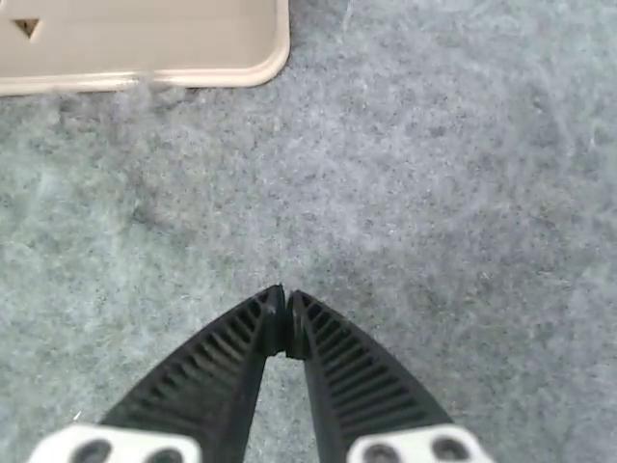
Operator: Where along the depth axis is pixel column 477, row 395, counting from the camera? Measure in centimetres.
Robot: Approximately 14.5 centimetres.
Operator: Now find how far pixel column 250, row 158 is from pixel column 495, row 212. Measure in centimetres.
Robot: ~9.4 centimetres
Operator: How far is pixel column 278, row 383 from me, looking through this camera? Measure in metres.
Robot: Depth: 0.146 metres.
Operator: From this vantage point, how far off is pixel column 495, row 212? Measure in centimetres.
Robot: The camera is 16.1 centimetres from pixel column 495, row 212.
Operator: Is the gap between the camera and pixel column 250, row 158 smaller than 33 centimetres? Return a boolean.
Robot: true
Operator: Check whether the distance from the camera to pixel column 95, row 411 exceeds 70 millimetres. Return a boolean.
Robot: true
